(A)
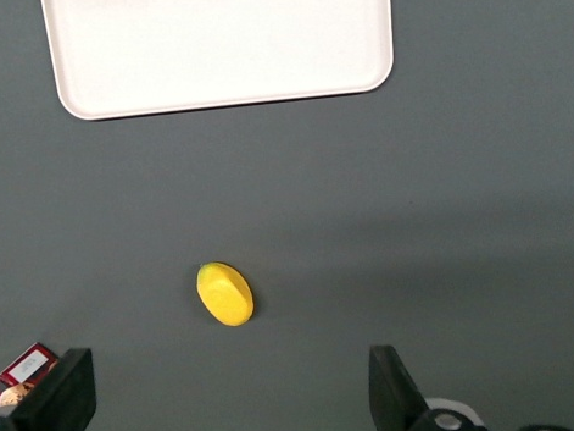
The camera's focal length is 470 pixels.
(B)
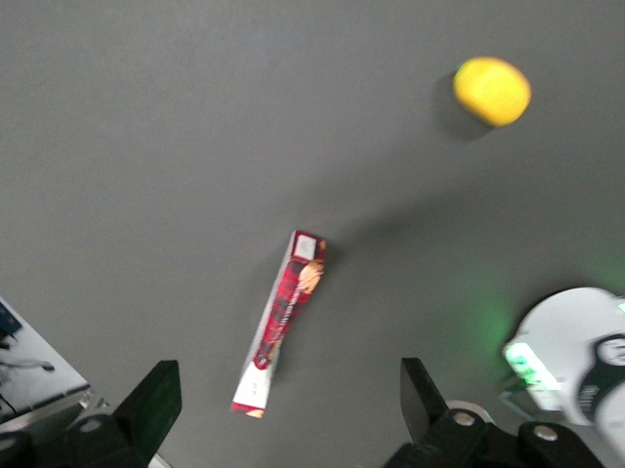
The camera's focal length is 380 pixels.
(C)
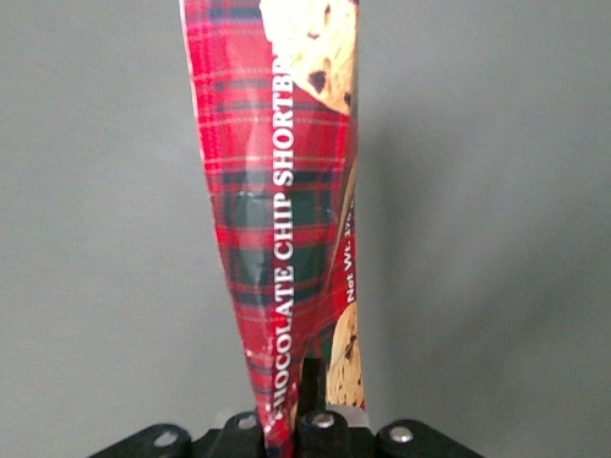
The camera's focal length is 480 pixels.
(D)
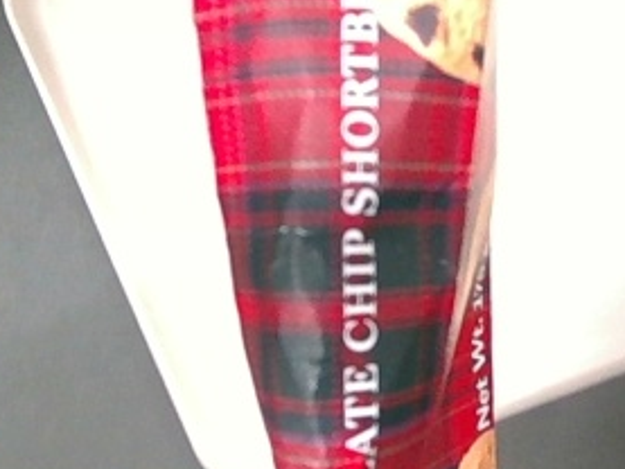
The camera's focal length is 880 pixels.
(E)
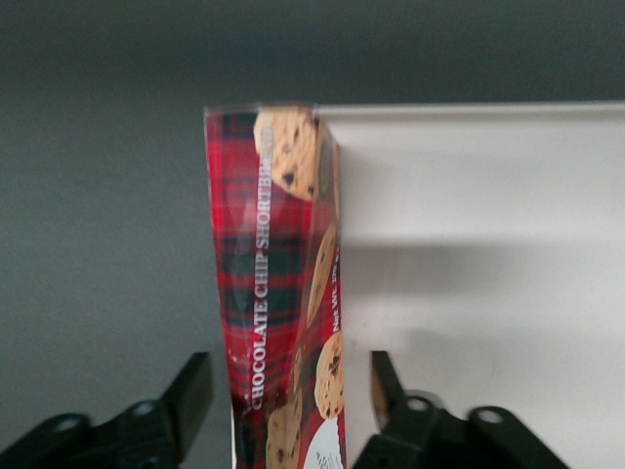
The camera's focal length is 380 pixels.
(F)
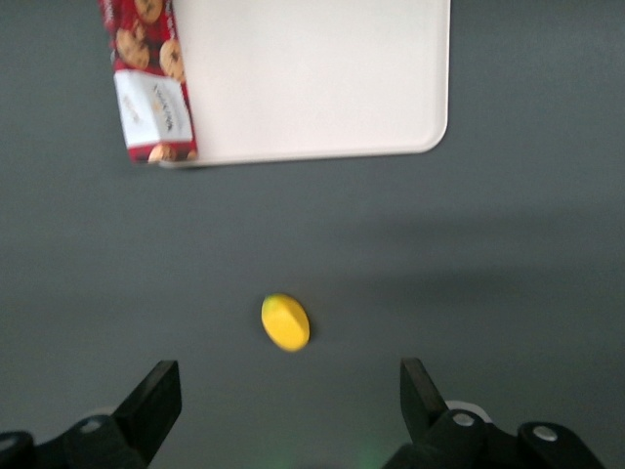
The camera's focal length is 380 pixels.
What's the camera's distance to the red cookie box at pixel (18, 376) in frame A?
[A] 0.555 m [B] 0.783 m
A

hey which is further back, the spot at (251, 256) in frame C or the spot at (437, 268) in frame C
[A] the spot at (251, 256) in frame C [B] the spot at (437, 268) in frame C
B

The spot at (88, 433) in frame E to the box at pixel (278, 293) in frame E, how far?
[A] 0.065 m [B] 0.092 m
A

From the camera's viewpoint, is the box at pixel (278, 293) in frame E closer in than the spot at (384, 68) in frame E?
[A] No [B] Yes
B

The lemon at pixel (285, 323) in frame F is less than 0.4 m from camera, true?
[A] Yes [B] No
B

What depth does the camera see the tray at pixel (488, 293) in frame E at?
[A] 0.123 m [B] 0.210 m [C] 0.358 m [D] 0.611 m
B

